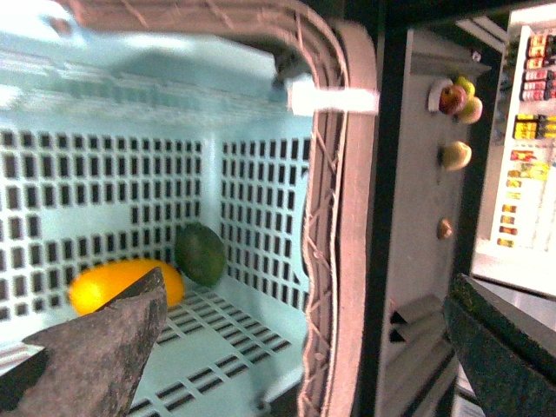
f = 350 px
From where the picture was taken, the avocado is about 0.402 metres away.
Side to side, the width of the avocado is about 0.060 metres.
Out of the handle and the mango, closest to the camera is the handle.
